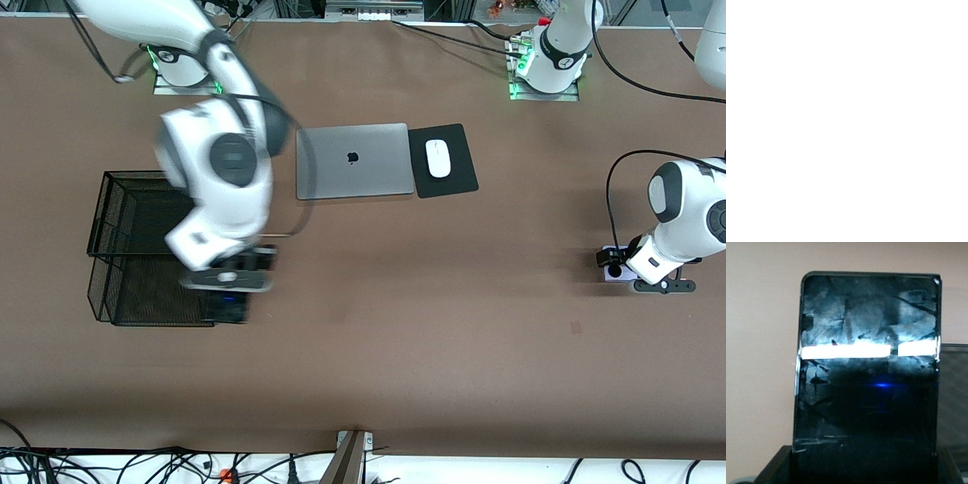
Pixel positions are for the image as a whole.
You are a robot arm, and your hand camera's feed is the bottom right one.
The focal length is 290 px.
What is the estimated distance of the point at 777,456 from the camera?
0.146 metres

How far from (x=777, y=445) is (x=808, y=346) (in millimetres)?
294

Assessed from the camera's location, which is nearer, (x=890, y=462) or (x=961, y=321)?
(x=890, y=462)

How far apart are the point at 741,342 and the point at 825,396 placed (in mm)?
283

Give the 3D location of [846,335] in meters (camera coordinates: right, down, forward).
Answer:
(0.000, -0.013, 0.141)

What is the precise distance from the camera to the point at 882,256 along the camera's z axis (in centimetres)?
41.5

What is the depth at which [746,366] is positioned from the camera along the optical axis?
394 mm

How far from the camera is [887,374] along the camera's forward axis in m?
0.138

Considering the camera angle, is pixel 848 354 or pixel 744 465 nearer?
pixel 848 354

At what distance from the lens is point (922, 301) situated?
5.33 inches

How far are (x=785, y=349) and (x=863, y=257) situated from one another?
172 mm

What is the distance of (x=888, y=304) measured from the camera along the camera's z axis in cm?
13.8

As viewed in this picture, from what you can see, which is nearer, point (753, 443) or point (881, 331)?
point (881, 331)

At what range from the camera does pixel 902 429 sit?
0.447ft

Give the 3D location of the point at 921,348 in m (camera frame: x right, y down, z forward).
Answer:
(0.036, -0.007, 0.135)

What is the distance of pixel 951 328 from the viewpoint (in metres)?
0.433

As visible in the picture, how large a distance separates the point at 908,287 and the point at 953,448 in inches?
14.68
